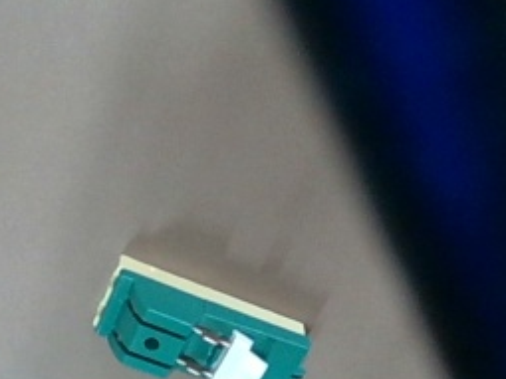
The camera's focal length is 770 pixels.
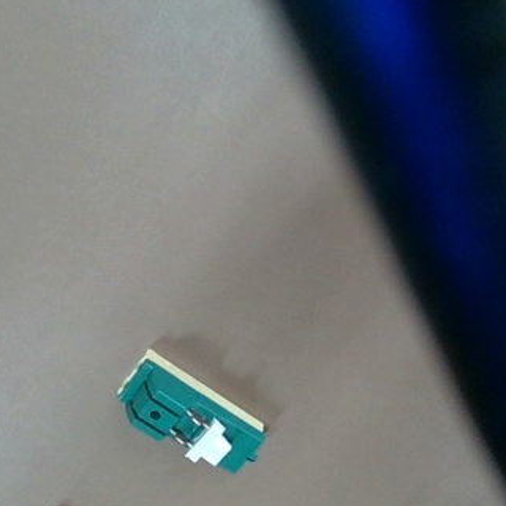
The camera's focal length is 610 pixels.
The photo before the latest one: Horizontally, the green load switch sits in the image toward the left.
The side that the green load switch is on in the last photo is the left.
